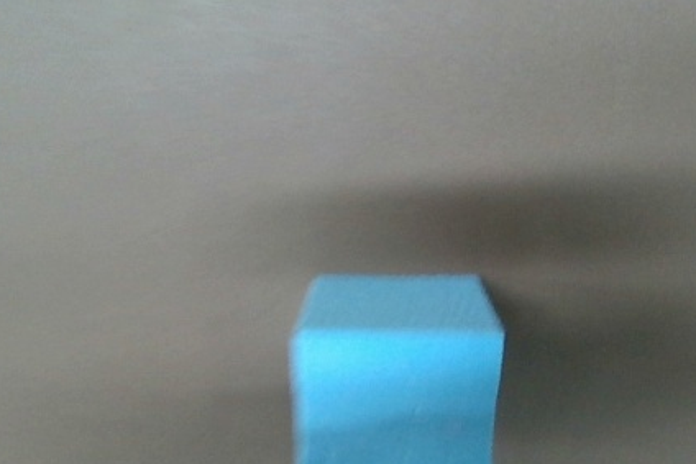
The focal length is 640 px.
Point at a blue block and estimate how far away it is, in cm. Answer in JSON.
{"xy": [394, 354], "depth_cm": 16.4}
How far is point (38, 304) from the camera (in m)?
0.25
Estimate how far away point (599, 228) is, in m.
0.22
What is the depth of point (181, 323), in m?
0.25
